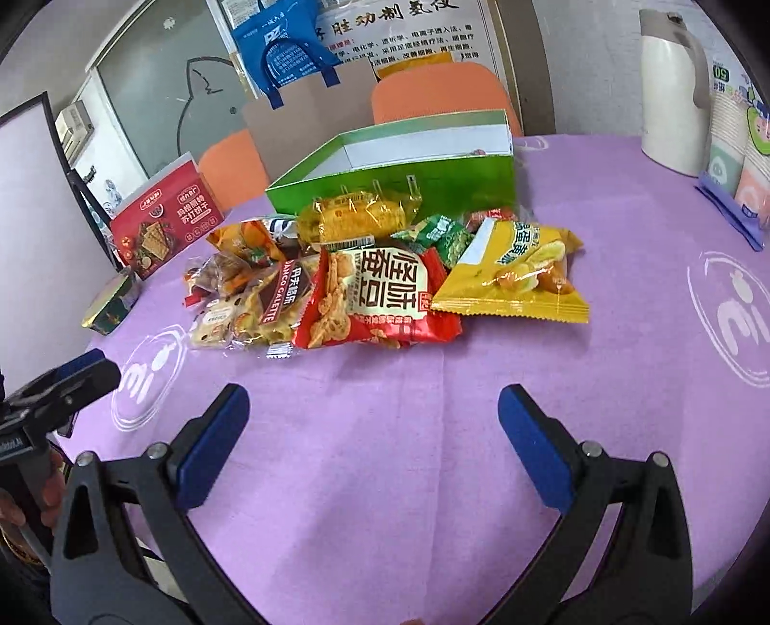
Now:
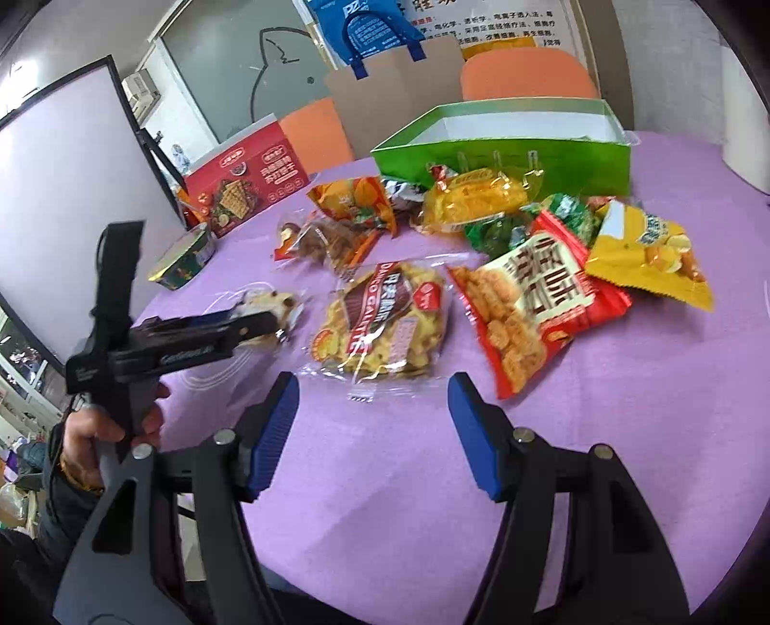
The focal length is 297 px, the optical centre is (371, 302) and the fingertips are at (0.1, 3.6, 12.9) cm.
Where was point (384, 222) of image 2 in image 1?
[275, 261]
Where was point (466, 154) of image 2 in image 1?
[347, 186]
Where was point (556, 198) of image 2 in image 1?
[432, 220]
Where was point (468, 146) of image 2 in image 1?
[352, 178]
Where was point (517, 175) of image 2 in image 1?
[395, 200]
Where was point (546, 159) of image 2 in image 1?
[427, 181]
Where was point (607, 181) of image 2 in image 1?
[491, 194]
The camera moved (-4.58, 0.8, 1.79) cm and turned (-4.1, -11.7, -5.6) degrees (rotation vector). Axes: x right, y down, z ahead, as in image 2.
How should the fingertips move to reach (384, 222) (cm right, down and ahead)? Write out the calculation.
In image 1: (275, 261)
Lens distortion: too large to triangulate
Depth by eye ≈ 28.7 cm
Right of the camera ≈ 1.3 cm
Down from the camera ≈ -7.9 cm
Offset = (right, down, depth) - fingertips = (1.3, -7.9, 28.7) - (0.1, 3.6, 12.9) = (1.2, -11.5, 15.8) cm
Would closing now pinch that exact spot? no
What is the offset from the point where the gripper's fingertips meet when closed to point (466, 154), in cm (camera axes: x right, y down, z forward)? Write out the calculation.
In image 1: (347, 186)
Lens distortion: too large to triangulate
Depth by eye ≈ 25.2 cm
Right of the camera ≈ 9.2 cm
Down from the camera ≈ -14.4 cm
Offset = (right, down, depth) - fingertips = (9.2, -14.4, 25.2) - (0.1, 3.6, 12.9) = (9.1, -18.0, 12.3) cm
Would closing now pinch that exact spot? no
